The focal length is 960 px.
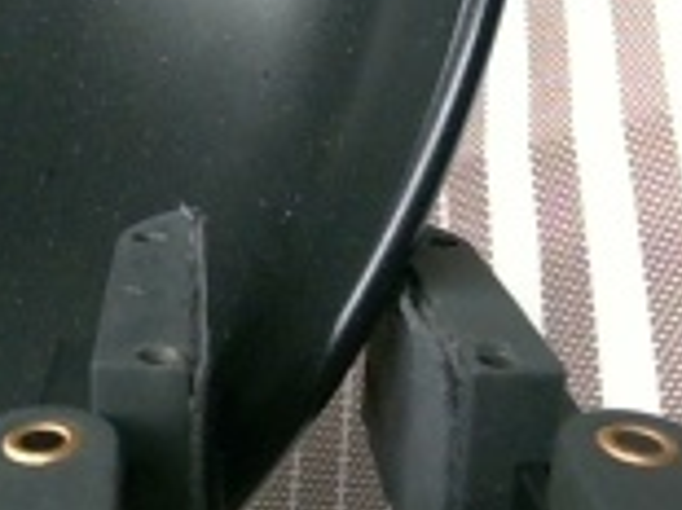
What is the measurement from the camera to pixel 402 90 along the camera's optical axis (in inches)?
3.48

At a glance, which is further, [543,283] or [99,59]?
[543,283]

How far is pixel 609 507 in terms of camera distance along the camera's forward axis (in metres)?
0.066

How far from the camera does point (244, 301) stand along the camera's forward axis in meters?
0.105

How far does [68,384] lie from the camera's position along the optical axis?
81 millimetres

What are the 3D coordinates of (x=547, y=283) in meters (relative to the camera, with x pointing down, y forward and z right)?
(0.006, 0.233, 0.047)

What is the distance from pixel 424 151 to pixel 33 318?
97 mm

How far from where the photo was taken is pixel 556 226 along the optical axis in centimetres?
24.0

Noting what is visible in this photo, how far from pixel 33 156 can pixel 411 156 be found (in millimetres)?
108

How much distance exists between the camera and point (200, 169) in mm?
138

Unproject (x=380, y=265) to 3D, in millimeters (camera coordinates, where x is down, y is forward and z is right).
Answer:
(1, 83, 3)

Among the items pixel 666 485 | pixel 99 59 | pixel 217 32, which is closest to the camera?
pixel 666 485

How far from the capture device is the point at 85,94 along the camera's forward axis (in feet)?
0.546

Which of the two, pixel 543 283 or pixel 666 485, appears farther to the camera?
pixel 543 283

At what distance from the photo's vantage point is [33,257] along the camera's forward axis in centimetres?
16.2

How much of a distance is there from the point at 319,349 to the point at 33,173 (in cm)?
10.3

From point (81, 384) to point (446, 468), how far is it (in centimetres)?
3.1

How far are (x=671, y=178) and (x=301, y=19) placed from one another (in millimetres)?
137

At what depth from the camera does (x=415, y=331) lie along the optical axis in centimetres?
8.4

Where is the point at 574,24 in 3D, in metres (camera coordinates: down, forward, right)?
(-0.064, 0.271, 0.062)

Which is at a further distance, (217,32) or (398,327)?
(217,32)

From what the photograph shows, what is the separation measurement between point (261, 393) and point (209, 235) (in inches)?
1.67

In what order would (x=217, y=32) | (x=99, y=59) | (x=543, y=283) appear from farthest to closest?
(x=543, y=283) → (x=99, y=59) → (x=217, y=32)
